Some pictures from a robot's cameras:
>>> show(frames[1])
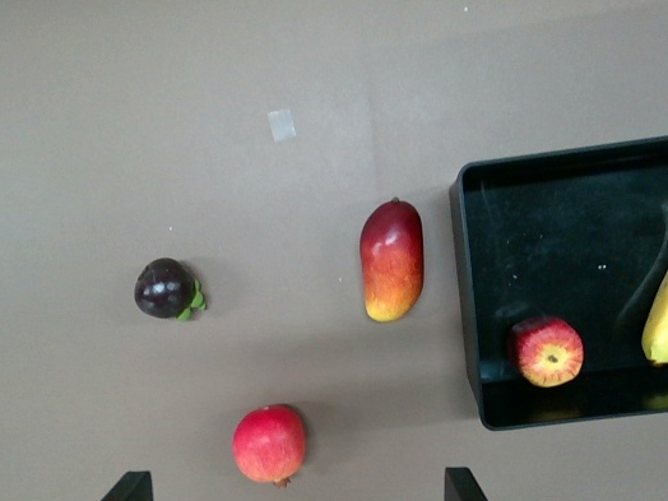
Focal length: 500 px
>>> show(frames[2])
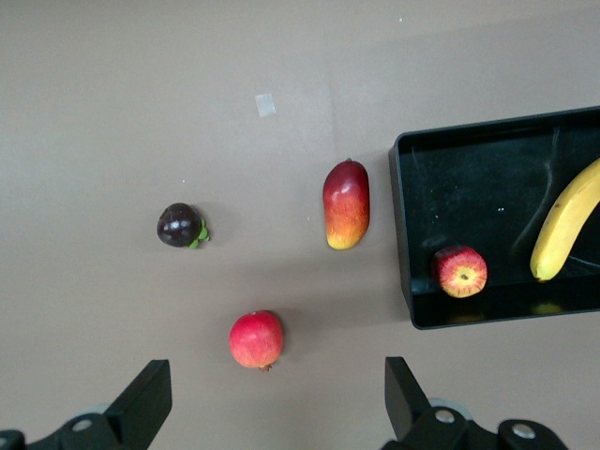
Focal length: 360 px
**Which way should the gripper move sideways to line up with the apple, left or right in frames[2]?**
right

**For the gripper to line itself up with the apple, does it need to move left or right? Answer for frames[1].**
right

